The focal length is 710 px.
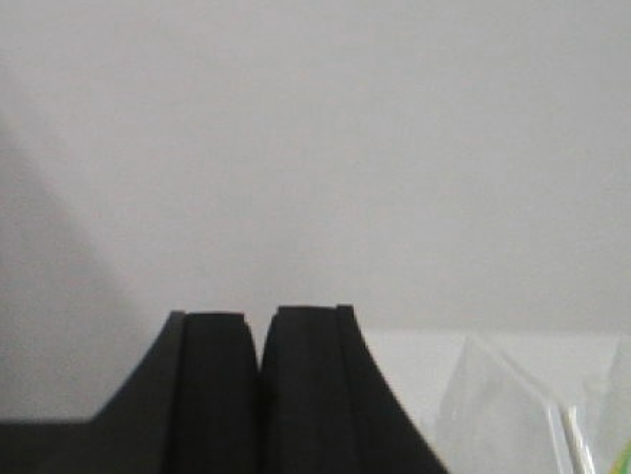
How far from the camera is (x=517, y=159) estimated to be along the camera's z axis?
80.3 cm

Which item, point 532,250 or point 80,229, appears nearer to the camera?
point 80,229

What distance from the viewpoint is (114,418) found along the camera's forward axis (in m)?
0.085

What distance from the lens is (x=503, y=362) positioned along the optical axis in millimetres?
682

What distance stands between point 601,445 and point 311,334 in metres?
0.660

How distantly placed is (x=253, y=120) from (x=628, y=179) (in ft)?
1.389

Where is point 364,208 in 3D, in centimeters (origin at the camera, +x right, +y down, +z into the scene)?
(5.6, -3.2, 79.3)

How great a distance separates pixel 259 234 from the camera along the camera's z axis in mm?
785

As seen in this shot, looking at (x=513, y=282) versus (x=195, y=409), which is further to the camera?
(x=513, y=282)

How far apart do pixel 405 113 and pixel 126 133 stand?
12.07 inches

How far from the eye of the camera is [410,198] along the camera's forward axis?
0.797 metres

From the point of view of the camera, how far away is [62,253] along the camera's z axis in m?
0.764

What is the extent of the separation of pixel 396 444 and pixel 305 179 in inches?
27.63

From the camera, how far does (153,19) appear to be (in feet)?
2.410

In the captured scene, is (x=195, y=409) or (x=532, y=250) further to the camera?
(x=532, y=250)

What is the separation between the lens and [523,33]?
2.562 ft

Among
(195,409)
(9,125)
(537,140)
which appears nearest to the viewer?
(195,409)

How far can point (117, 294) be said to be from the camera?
0.778m

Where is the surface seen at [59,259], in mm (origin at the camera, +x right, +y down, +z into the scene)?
(-279, 25, 764)

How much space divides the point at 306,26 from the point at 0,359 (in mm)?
495

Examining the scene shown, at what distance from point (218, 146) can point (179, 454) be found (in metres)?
0.696

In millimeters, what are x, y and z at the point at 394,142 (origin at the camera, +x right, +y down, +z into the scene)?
(89, -105, 785)

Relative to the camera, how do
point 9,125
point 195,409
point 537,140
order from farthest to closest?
point 537,140 → point 9,125 → point 195,409
